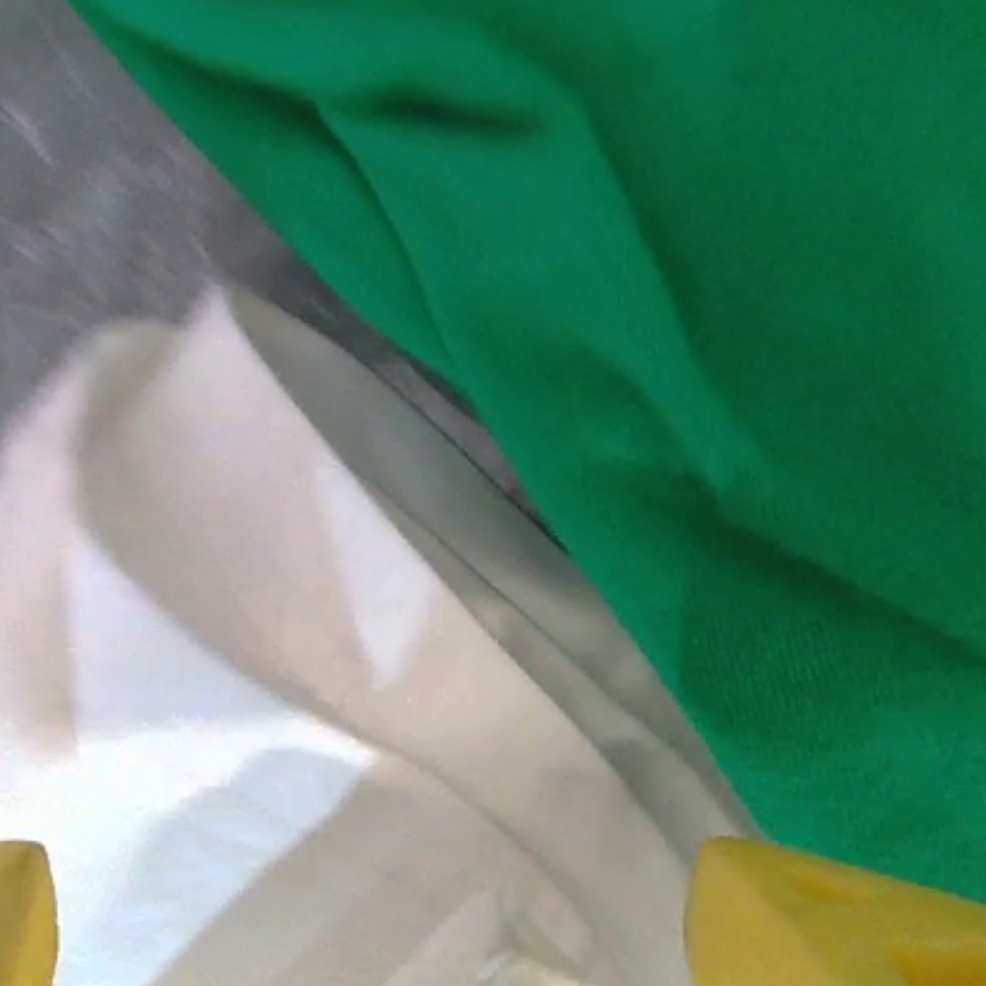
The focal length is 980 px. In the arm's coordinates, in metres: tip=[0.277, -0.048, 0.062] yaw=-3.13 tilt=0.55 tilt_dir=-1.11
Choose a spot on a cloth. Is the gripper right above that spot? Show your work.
Cloth: pixel (767, 218)
Where the gripper would land: (447, 790)
Gap right in the image ≈ 0.038 m
Gap up in the image ≈ 0.064 m
Image right, in the arm's axes = (cos(yaw), sin(yaw)) = (cos(-3.13), sin(-3.13)) = (-1.000, -0.012)
Image up, in the arm's axes = (-sin(yaw), cos(yaw)) = (0.012, -1.000)
Move = gap right × image right + gap up × image up = 0.038 × (-1.000, -0.012) + 0.064 × (0.012, -1.000) = (-0.037, -0.064) m
Target = tip + move = (0.277, -0.048) + (-0.037, -0.064) = (0.240, -0.112) m
Length of the move = √((-0.037)² + (-0.064)²) = 0.074 m
Lined up (within 0.02 m)? 0.074 ≥ 0.02, so no
